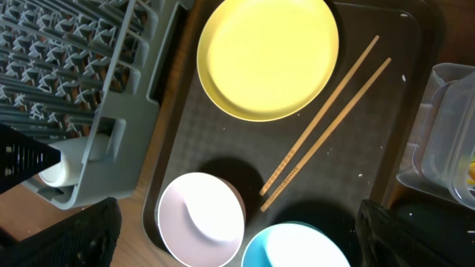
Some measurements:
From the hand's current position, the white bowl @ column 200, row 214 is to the left.
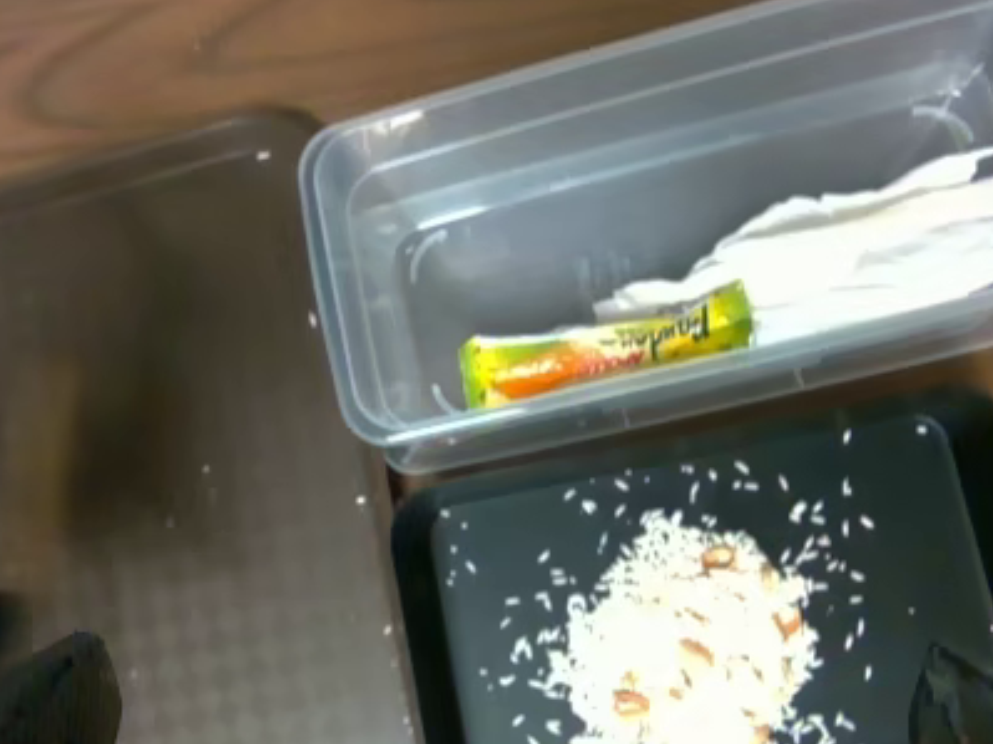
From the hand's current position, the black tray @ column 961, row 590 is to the right.
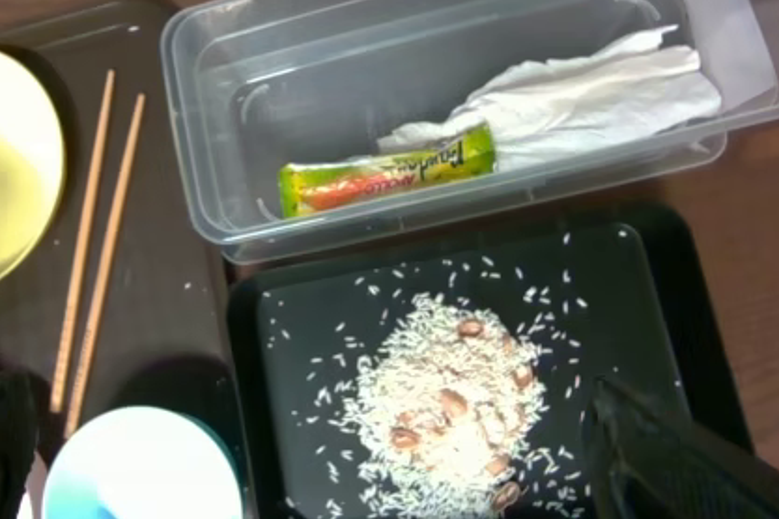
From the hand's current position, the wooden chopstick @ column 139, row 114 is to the left.
